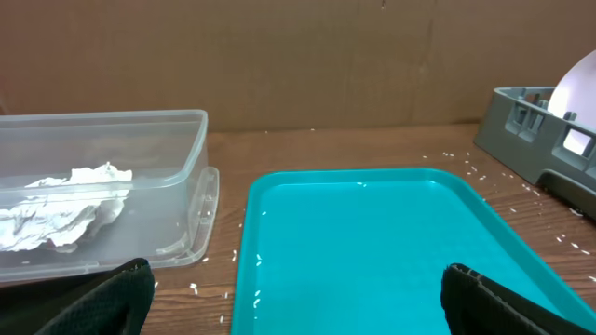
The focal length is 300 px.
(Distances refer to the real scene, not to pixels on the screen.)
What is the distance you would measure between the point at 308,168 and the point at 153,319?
29.8cm

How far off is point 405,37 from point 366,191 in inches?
12.70

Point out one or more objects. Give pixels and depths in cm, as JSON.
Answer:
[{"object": "tub", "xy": [178, 187], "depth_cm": 26.4}]

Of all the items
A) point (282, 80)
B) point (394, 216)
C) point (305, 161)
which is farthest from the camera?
point (282, 80)

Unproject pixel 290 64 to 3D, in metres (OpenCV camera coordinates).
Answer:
(-0.016, -0.192, 0.560)

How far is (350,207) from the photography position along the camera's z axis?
395 mm

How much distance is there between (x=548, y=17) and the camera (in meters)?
0.572

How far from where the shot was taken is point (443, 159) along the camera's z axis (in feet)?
1.701

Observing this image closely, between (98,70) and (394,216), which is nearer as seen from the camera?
(394,216)

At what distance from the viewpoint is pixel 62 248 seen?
0.295m

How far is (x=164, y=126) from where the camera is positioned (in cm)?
41.3

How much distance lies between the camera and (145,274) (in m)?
0.091

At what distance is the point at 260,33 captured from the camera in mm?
527

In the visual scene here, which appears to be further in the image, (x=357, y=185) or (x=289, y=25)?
(x=289, y=25)

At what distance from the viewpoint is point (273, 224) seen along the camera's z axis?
36.4 cm

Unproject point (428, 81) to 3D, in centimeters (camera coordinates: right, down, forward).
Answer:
(26.2, -17.6, 60.7)

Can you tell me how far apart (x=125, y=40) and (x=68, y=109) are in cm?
18.0

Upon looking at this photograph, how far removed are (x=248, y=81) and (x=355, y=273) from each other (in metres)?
0.406
